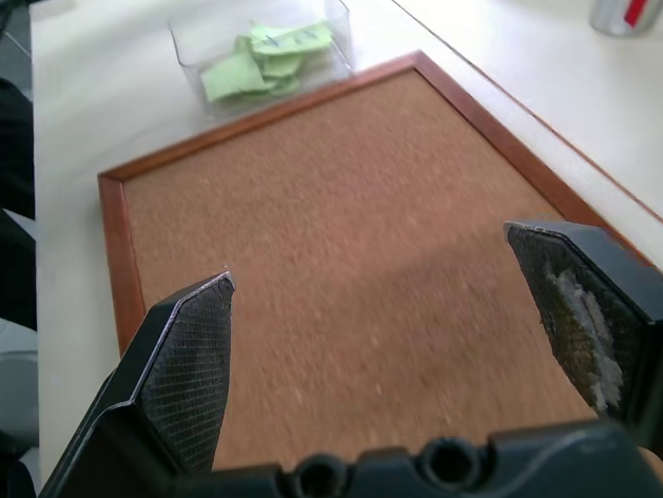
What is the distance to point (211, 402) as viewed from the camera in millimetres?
80

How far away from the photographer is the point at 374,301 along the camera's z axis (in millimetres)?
239

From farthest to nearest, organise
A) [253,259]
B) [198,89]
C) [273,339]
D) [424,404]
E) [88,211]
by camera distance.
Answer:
[198,89], [88,211], [253,259], [273,339], [424,404]

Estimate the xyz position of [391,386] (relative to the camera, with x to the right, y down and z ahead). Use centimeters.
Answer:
(3.0, 7.0, 21.0)

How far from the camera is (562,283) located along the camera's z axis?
0.260ft

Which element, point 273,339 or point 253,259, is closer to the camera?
point 273,339

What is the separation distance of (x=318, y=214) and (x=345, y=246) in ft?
0.11

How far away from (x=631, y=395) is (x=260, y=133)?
313mm

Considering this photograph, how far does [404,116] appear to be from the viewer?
12.97 inches

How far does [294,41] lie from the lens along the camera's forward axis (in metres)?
0.36

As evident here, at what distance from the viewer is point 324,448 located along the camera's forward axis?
19.6 centimetres

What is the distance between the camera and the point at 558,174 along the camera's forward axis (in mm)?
286

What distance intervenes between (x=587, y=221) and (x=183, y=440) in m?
0.27

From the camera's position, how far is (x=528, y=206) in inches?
10.48

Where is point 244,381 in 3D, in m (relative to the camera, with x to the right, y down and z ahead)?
(-0.046, 0.070, 0.219)

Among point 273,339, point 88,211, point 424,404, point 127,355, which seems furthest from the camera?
point 88,211

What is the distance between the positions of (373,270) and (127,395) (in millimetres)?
198

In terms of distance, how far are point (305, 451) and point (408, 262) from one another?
0.12 metres

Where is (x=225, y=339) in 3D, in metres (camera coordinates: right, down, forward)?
(-0.024, 0.020, 0.093)

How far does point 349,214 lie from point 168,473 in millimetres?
224

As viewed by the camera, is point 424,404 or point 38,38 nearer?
point 424,404

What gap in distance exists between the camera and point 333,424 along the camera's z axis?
20.2 cm
